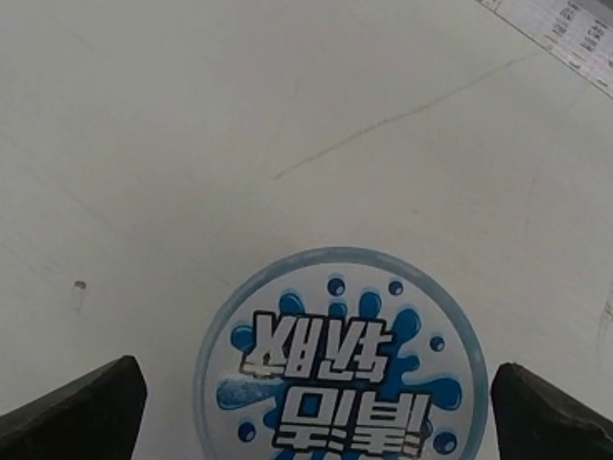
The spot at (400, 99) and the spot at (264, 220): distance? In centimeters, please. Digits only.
6.4
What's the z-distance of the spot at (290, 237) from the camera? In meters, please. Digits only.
0.217
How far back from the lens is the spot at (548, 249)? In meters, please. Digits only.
0.216
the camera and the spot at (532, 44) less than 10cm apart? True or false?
false
